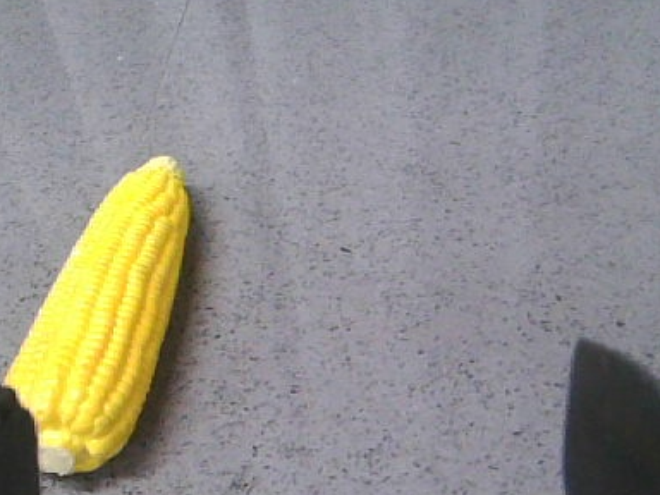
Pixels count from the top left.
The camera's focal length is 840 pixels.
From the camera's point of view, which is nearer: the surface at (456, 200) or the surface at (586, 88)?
surface at (456, 200)
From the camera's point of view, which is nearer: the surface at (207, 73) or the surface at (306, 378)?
surface at (306, 378)
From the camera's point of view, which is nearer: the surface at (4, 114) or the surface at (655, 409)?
surface at (655, 409)
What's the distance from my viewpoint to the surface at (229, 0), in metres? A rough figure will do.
0.65
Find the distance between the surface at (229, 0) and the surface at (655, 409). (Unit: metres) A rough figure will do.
0.60
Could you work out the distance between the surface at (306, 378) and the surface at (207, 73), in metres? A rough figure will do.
0.28
